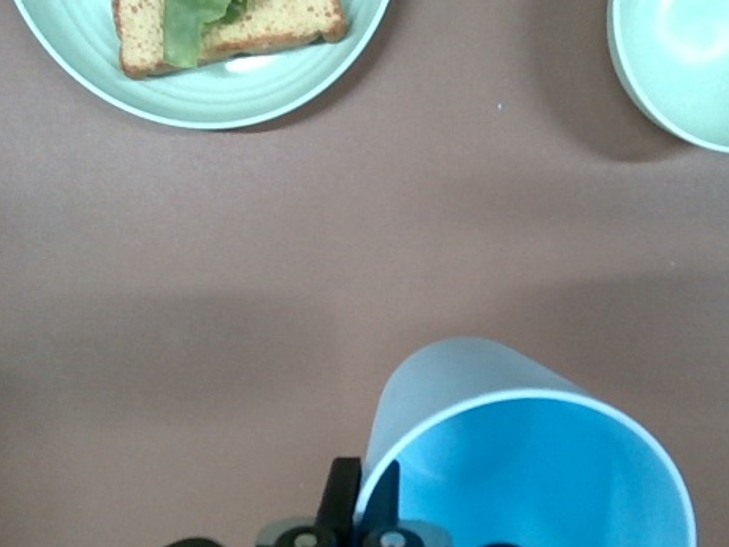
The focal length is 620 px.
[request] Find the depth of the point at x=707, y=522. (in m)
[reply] 0.37 m.
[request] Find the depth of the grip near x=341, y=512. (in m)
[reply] 0.13 m.
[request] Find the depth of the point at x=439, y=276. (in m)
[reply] 0.35 m.
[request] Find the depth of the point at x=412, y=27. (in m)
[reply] 0.33 m.
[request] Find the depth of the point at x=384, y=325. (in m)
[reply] 0.36 m.
